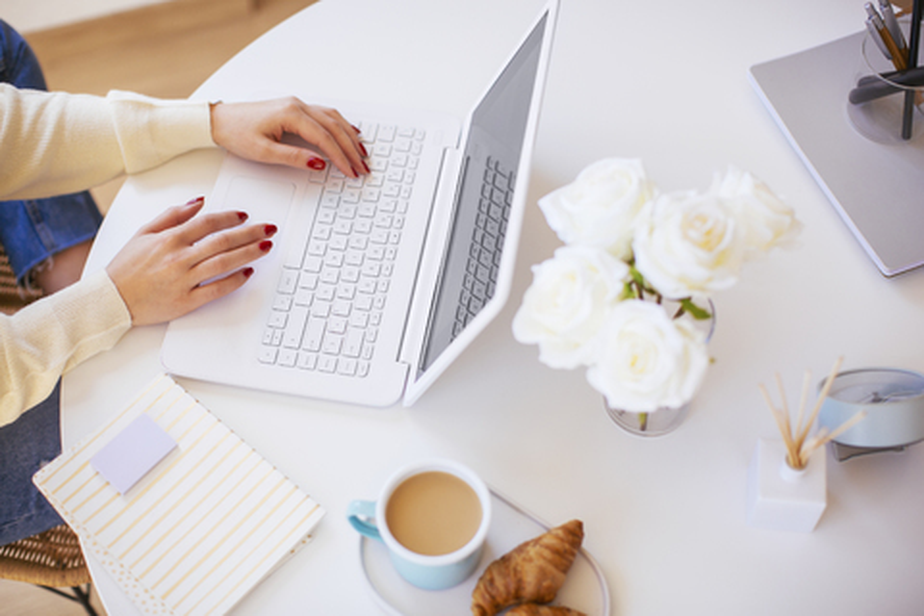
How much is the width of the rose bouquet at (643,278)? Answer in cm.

18.5

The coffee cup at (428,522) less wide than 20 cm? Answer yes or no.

yes

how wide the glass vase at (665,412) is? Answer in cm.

7.2

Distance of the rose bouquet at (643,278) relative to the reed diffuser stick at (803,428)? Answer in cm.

23.1

